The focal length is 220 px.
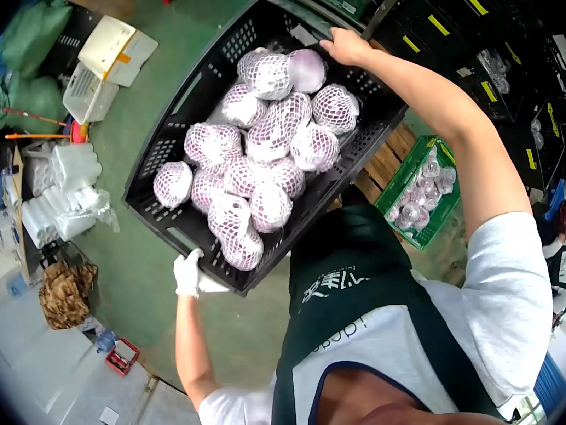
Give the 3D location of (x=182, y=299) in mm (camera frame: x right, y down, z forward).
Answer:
(-216, 187, 407)

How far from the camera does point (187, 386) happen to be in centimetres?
29.0

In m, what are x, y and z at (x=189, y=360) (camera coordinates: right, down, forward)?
(-0.187, 0.294, 0.329)

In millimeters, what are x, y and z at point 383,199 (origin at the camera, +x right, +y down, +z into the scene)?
(592, -76, 1181)

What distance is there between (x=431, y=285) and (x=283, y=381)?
23.0cm

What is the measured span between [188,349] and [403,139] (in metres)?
1.455

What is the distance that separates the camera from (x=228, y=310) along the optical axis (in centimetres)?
167.9

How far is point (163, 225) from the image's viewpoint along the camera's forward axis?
479mm

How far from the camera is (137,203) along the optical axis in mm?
452

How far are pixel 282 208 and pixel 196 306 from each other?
0.290m

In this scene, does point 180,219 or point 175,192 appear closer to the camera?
point 175,192

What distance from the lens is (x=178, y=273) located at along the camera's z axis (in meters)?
0.443

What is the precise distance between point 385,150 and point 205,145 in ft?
3.654

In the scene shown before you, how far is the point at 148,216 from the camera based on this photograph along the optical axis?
457 mm

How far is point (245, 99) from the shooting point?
0.451m

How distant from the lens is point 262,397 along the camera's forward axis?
7.58 inches

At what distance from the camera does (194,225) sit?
57.5cm

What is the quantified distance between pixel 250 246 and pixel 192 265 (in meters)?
0.147

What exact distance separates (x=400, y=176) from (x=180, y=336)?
4.207 ft
